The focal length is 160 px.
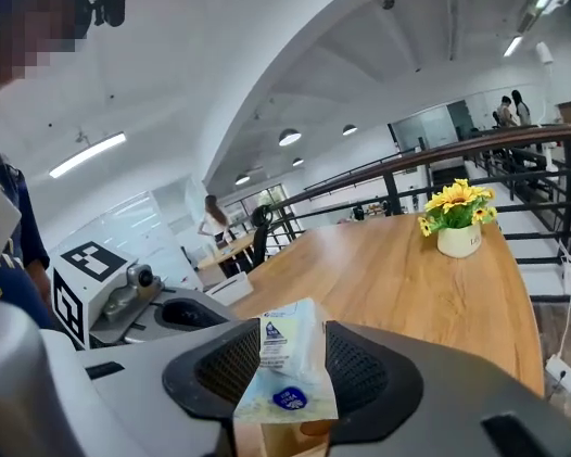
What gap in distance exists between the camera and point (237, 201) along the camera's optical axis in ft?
18.512

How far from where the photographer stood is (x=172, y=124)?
269.1 centimetres

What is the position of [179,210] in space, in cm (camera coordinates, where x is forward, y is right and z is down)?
(369.0, -262.1, -48.4)

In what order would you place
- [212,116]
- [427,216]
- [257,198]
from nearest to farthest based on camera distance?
[427,216], [212,116], [257,198]

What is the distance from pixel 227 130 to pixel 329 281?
2.185 metres

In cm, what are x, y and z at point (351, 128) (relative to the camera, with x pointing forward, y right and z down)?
(461.8, 206.2, -323.0)

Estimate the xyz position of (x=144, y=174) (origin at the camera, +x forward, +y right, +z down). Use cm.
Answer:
(255.4, -269.4, -107.7)

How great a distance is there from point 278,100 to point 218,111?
225.5cm

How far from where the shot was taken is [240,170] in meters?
5.260

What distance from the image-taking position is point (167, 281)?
2.607 metres

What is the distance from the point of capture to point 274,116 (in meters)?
3.979

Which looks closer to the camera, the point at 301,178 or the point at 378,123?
the point at 378,123

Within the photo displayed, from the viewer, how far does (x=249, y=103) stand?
151.9cm

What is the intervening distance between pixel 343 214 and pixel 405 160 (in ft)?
15.256

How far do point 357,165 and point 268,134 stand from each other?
3.352 m

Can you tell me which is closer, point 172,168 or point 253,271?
point 253,271

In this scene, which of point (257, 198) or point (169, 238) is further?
point (257, 198)

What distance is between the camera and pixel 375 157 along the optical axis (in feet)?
16.745

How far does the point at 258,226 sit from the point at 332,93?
188.96 inches

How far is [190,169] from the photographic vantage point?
121.04 inches

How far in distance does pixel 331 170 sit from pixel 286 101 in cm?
335.8

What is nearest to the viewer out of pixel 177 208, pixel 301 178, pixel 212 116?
pixel 212 116

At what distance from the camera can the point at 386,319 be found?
26.1cm
